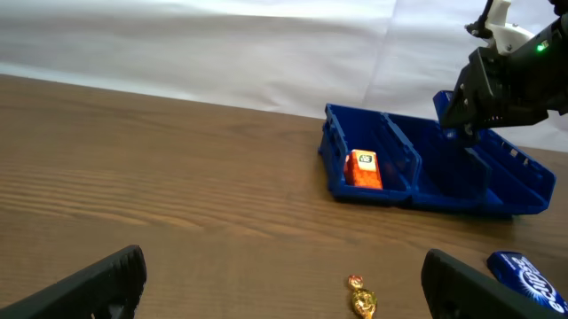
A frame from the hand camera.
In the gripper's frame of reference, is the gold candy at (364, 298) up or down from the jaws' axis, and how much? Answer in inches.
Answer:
down by 6.1 in
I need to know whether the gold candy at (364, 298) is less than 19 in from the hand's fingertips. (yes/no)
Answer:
yes
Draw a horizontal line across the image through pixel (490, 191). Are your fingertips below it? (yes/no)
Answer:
yes
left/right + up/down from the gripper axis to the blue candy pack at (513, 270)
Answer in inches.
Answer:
right by 9.4 in and down by 6.5 in
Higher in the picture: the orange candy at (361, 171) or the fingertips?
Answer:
the orange candy at (361, 171)
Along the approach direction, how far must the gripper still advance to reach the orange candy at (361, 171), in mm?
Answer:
278 mm
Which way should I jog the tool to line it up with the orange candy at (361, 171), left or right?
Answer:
right
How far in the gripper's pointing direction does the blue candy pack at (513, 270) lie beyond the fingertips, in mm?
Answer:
162 mm
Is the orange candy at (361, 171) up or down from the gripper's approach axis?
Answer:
down
